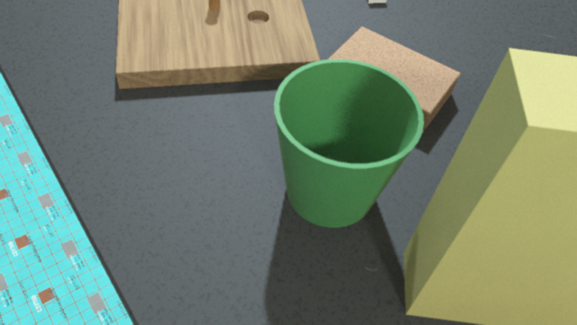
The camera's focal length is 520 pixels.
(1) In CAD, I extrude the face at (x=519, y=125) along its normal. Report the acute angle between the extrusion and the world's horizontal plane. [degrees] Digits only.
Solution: 0
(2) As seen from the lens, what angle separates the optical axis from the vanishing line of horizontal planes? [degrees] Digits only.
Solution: 52
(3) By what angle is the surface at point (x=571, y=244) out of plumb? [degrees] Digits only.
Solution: 0
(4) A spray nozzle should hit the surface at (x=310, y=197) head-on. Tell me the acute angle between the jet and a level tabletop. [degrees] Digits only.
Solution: 9
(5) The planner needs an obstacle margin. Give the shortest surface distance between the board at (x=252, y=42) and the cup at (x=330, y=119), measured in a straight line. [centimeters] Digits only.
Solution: 8.5
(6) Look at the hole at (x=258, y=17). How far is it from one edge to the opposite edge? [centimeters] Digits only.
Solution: 2.0
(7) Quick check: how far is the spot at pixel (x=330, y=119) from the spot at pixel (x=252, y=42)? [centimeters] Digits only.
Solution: 12.4
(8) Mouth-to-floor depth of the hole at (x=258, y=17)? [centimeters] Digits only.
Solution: 0.7
